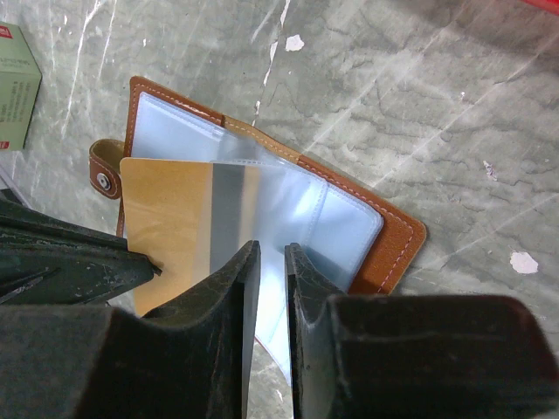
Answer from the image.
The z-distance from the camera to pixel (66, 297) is 14 centimeters.
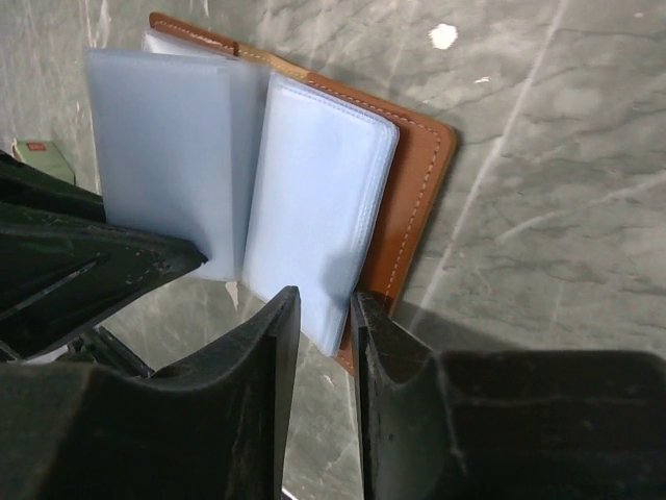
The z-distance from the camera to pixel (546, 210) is 10 centimeters.
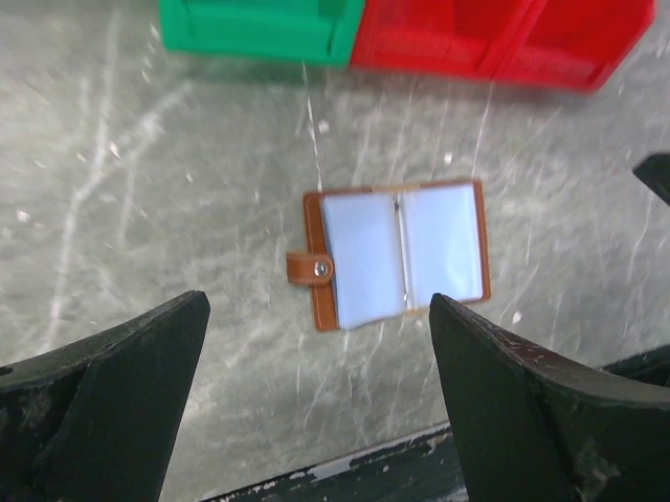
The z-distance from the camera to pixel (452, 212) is 34 centimeters.
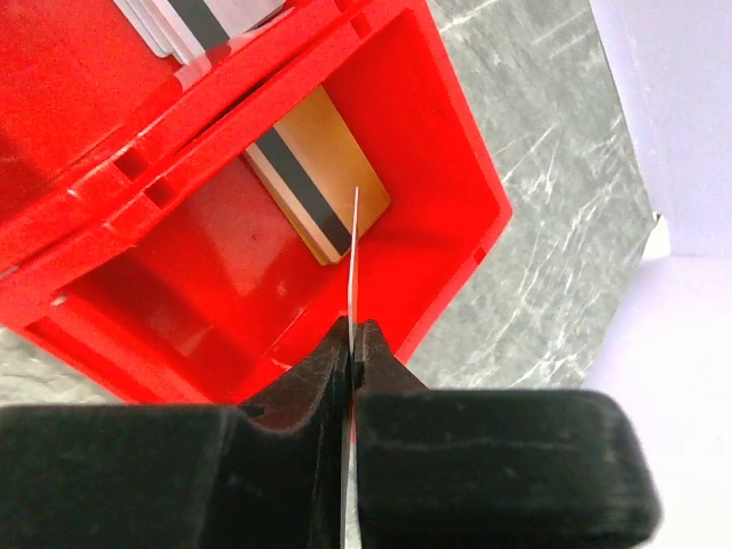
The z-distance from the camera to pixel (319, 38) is 15 centimeters.
